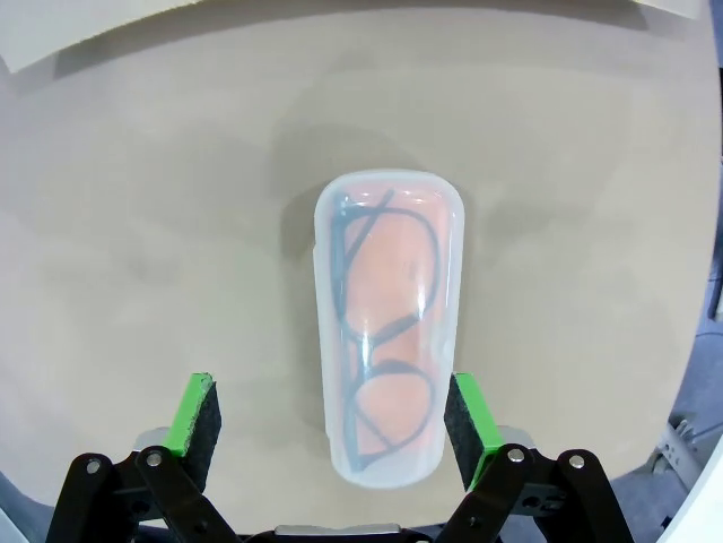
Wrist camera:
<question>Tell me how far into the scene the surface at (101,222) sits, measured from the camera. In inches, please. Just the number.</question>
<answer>7.1</answer>
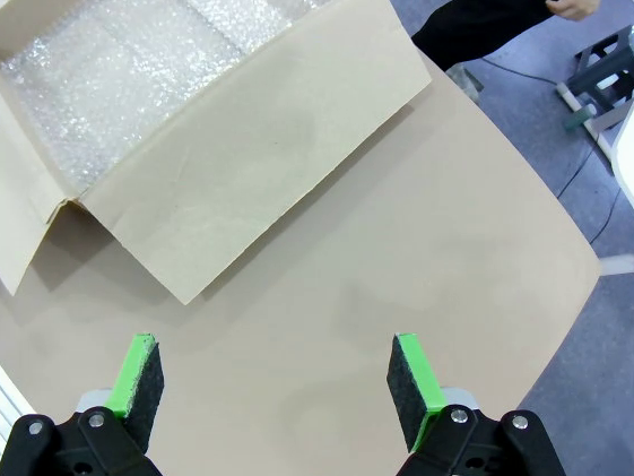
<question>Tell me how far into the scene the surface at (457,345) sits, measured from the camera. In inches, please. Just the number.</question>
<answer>16.1</answer>
